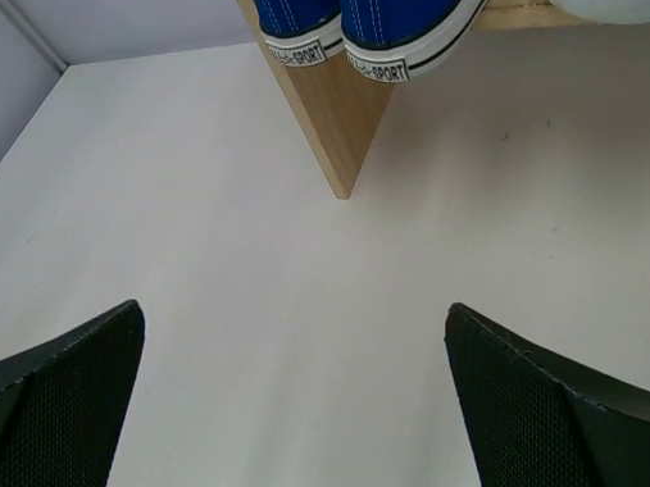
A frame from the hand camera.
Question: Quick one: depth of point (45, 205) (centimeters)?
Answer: 71.6 centimeters

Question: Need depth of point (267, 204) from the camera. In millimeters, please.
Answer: 568 millimeters

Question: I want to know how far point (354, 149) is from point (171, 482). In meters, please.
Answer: 0.365 meters

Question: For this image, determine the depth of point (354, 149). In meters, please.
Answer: 0.533 meters

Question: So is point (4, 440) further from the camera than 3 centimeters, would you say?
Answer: yes

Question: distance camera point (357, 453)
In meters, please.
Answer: 0.395 meters

